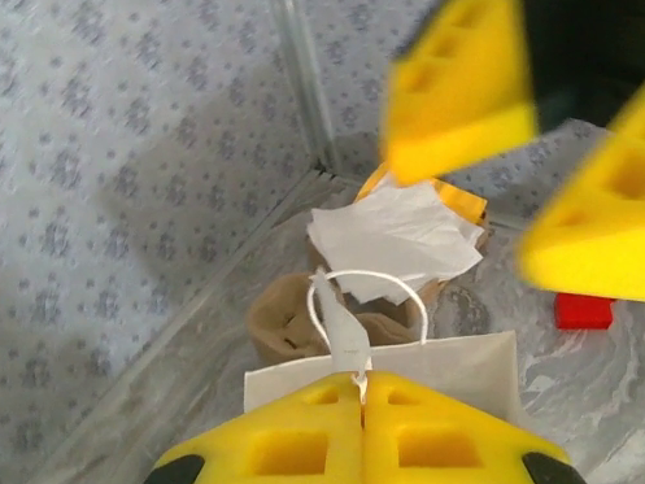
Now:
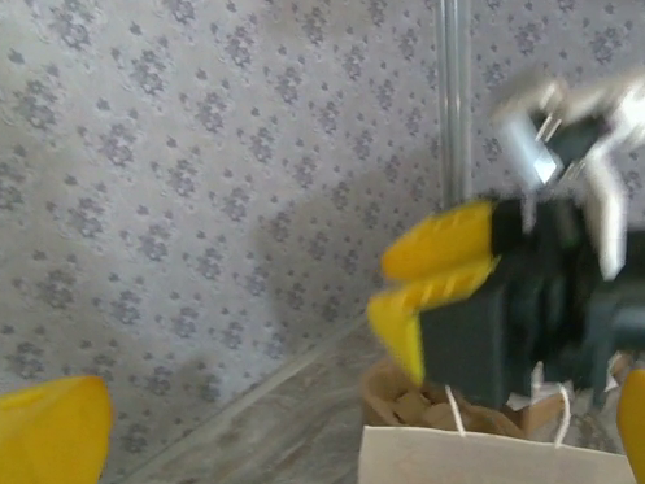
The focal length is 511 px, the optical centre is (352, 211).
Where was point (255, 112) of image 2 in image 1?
[55, 62]
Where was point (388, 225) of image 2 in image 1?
[247, 151]
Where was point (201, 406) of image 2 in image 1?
[95, 382]
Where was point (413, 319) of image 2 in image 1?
moved
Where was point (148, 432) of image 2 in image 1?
[41, 426]
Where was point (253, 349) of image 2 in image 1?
[135, 312]
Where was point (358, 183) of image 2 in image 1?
[203, 115]
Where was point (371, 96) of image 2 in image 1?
[193, 18]
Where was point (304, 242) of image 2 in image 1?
[159, 190]
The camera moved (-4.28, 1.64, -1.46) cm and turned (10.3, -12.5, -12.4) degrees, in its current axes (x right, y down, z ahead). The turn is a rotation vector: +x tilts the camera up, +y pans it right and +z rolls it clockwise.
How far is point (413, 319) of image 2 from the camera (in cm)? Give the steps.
Same point in image 1: it moved, so can't triangulate
Depth by eye ≈ 20.9 cm
